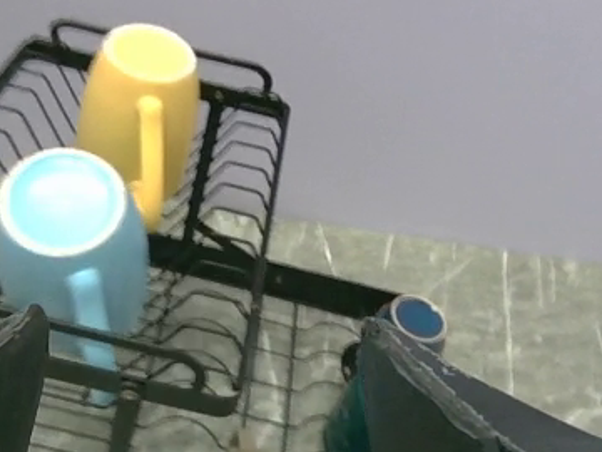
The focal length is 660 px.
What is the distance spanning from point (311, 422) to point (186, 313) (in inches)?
6.10

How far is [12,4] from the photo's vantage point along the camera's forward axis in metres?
0.573

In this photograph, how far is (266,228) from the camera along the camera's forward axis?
40.1cm

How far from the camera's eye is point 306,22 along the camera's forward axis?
2.013 feet

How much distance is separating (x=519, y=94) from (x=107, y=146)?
0.448 meters

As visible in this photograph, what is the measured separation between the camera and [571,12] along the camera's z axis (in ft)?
2.069

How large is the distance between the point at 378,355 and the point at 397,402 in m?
0.016

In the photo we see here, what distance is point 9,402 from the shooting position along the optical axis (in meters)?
0.120

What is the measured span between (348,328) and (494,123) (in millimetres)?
264

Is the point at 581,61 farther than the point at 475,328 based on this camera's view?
No

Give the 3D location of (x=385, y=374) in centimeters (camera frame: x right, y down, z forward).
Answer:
(1.6, 2.9, 12.8)

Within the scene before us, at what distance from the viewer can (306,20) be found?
612 millimetres

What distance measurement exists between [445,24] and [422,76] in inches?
2.20

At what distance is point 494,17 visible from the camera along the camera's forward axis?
2.058 feet

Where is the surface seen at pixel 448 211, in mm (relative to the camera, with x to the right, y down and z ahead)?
(173, -16, 798)

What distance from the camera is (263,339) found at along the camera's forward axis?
624mm

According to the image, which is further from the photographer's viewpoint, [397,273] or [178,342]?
[397,273]

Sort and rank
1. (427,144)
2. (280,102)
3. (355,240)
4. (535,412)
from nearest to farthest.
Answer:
1. (535,412)
2. (280,102)
3. (427,144)
4. (355,240)

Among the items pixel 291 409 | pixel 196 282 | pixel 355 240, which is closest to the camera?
pixel 291 409

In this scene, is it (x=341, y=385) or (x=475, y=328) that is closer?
(x=341, y=385)

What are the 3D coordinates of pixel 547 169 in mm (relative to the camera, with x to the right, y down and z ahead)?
(273, -62, 764)

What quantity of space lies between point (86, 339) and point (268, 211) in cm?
15.9

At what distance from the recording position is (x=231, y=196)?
75.4cm
